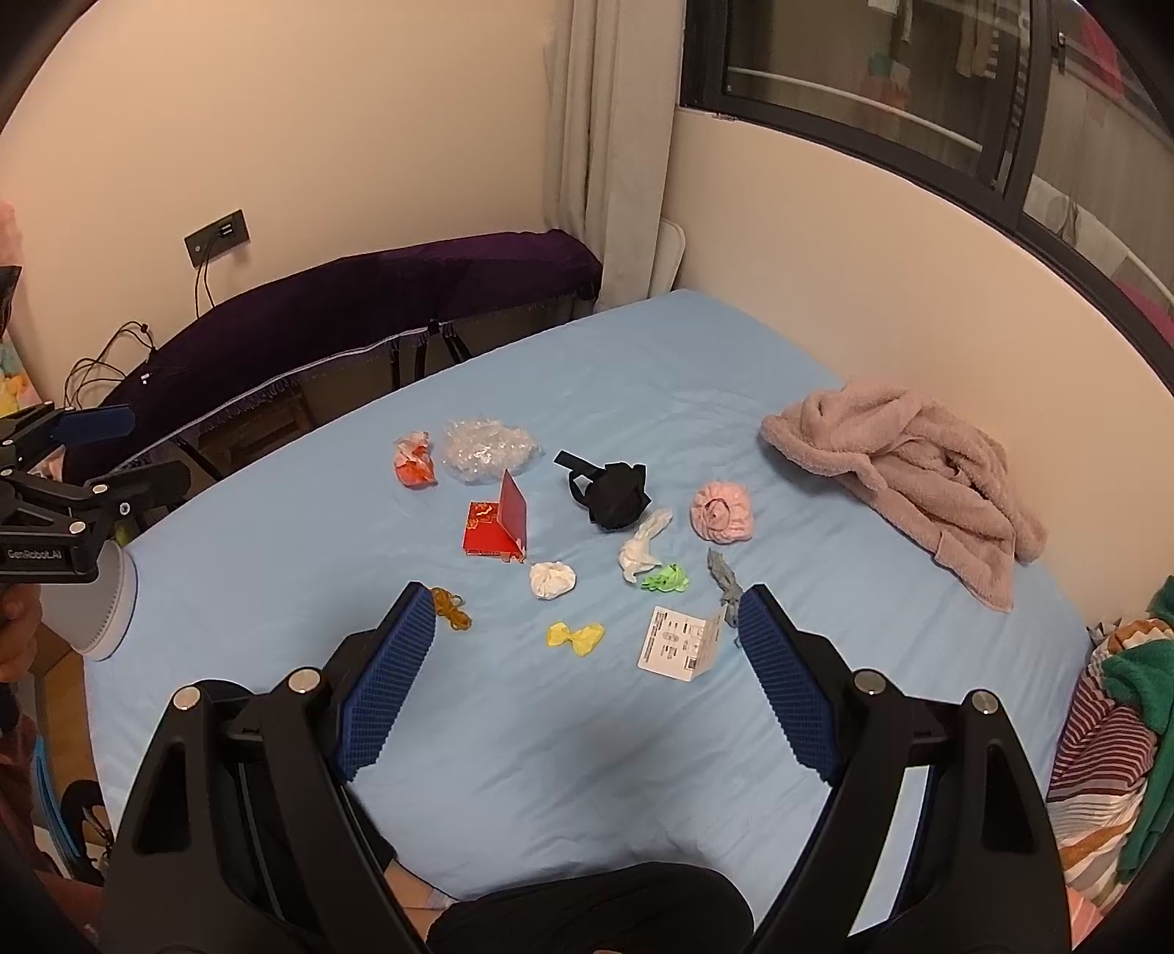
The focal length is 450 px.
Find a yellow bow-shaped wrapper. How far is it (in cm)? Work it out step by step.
Location: (585, 641)
Opposite edges: (546, 637), (600, 640)
Span in the image = √((600 − 546)² + (640 − 637)²) = 54 px
Actual span ≈ 6.5 cm
Distance from the camera = focal length × actual span ÷ span in the image = 450 × 6.5 ÷ 54 = 54.2 cm
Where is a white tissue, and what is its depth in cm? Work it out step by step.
Location: (552, 581)
Opposite edges: (530, 580), (575, 580)
Span in the image = 575 − 530 = 45 px
Actual span ≈ 5.7 cm
Distance from the camera = focal length × actual span ÷ span in the image = 450 × 5.7 ÷ 45 = 57.0 cm
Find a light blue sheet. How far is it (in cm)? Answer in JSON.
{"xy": [527, 759], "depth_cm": 42.2}
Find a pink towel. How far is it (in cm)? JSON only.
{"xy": [919, 465], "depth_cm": 61.9}
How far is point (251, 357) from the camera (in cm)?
74.4
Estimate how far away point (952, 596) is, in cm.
53.2
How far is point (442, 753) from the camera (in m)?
0.420
